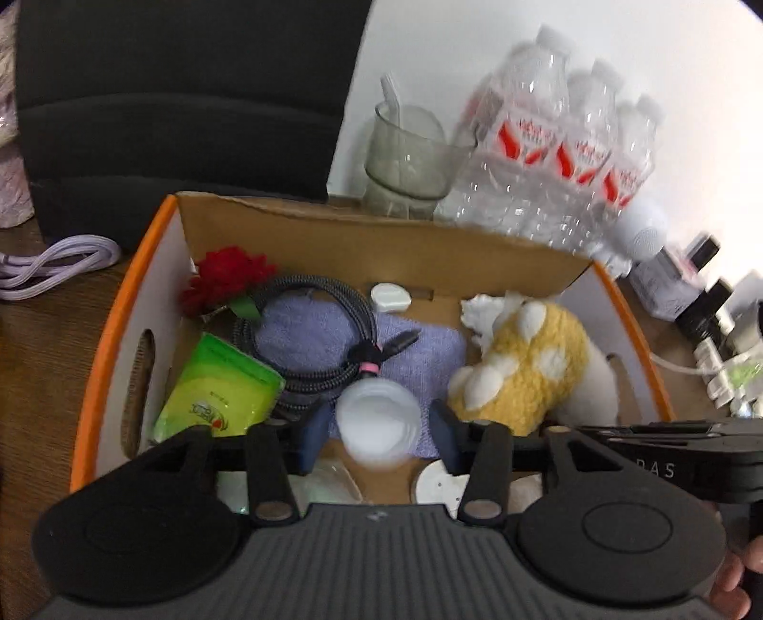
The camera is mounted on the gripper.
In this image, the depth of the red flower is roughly 8 in.
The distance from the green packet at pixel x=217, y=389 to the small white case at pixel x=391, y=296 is 6 in.
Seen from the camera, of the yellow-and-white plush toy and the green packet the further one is the yellow-and-white plush toy.
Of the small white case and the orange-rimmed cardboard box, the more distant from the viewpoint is the small white case.
